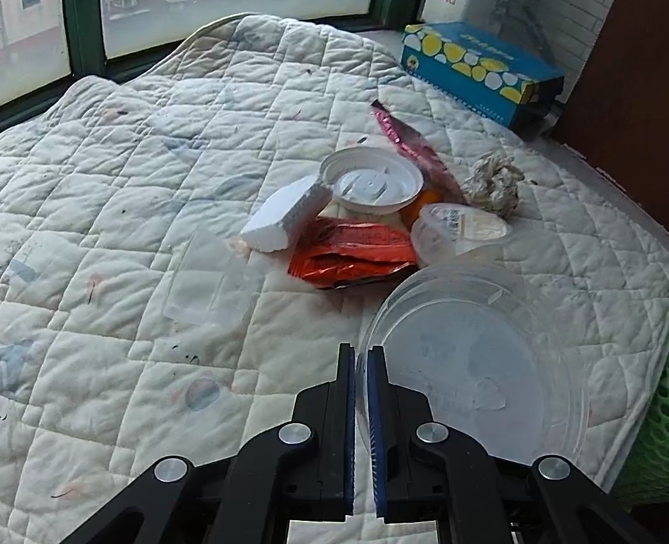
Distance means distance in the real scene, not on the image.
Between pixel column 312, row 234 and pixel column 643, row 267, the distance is 37.8 centimeters.
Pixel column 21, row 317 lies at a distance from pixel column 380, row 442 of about 29.7 centimeters.
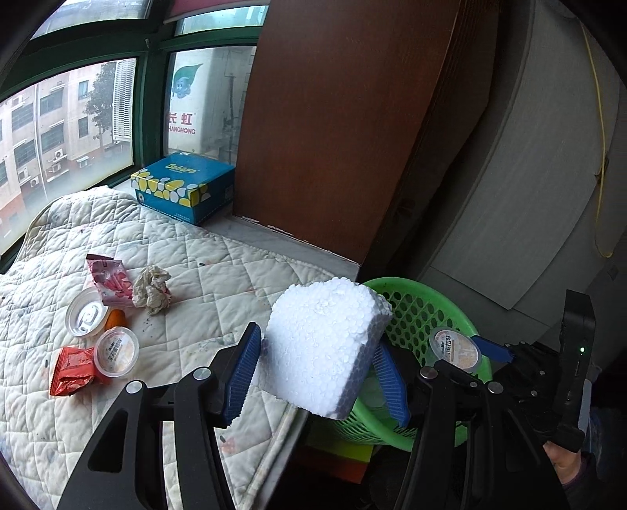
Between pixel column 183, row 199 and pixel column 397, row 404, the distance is 46.2 centimeters.
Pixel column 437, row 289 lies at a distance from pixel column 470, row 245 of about 18.6 centimeters.
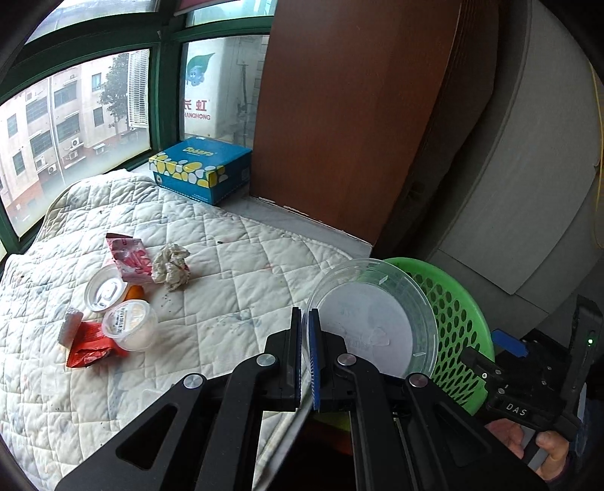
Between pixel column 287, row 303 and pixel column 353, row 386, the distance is 26.2 centimeters.
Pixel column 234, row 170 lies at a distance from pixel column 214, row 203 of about 8.4 centimeters.
